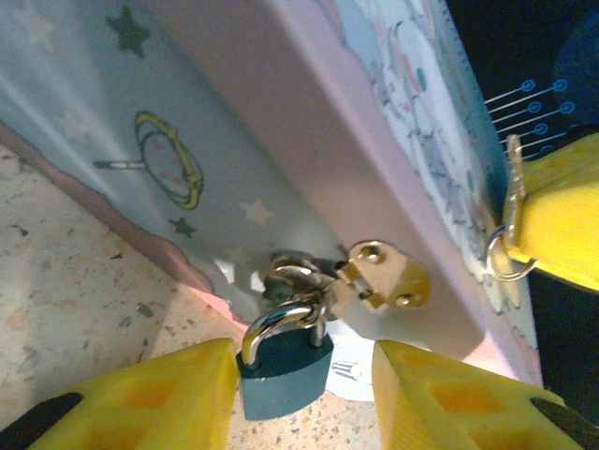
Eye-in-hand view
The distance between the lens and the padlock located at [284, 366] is 8.2 centimeters.
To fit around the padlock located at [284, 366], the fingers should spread 2.2 centimeters.
